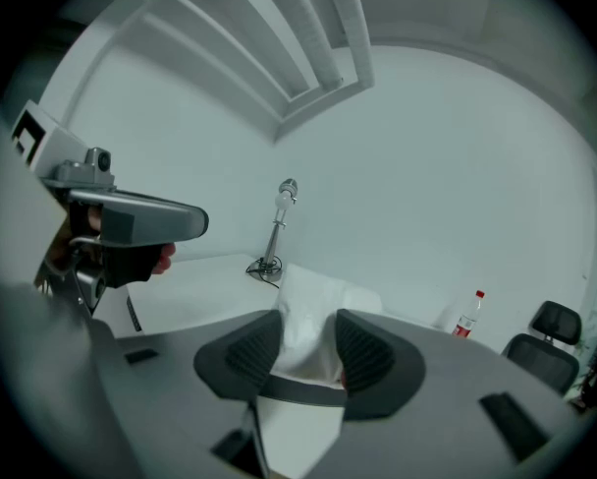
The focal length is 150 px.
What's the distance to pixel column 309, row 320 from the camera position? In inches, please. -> The depth is 4.4 in.
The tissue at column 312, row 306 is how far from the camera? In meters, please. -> It's 0.117 m away.
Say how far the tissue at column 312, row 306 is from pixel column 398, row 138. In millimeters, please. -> Best guess: 768 mm.
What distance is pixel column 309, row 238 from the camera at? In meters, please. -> About 0.711 m.
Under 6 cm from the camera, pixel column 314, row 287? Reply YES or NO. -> NO
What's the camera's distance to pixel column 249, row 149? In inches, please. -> It's 27.5 in away.
